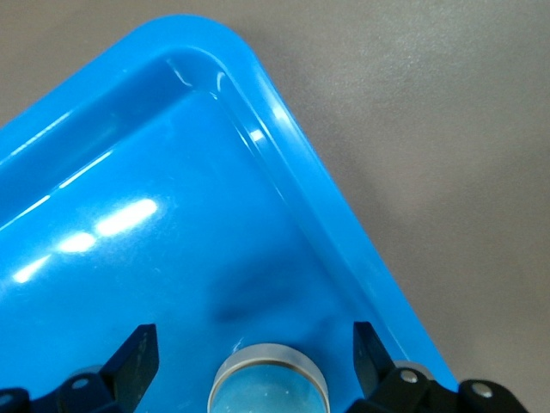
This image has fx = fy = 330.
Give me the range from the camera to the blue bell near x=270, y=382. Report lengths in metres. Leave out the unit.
0.156
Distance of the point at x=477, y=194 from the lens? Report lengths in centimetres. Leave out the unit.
16.5
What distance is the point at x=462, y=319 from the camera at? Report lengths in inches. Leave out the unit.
6.8
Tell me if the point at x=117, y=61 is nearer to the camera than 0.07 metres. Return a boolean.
false
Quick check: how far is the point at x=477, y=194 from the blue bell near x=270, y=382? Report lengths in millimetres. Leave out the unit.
136
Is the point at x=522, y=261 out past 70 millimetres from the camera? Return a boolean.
true
